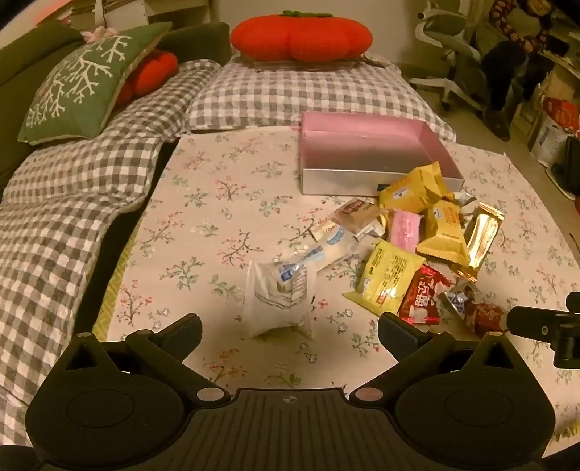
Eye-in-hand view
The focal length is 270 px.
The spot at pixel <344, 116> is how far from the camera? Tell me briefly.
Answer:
From the lens, the spot at pixel <344, 116> is about 18.5 inches away.
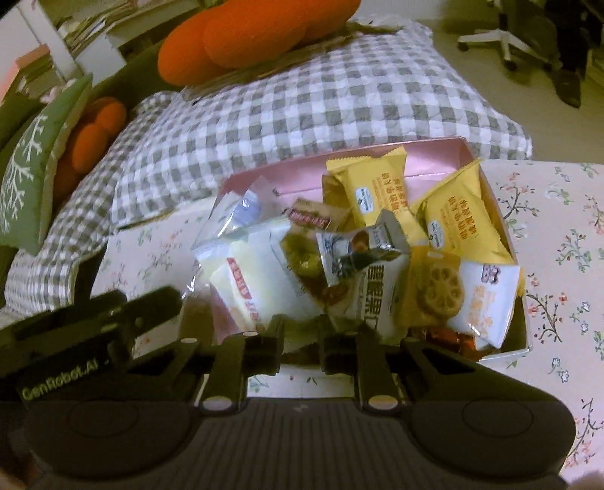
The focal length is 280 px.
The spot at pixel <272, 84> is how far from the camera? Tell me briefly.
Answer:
From the lens, the spot at pixel <272, 84> is about 12.8 inches away.
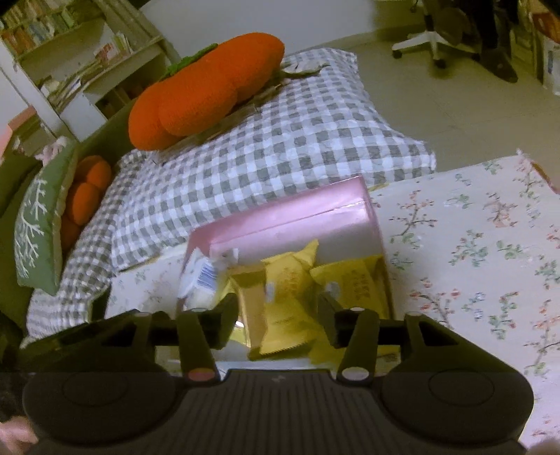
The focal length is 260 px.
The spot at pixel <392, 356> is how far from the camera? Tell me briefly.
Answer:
From the lens, the spot at pixel <392, 356> is about 7.5 inches away.
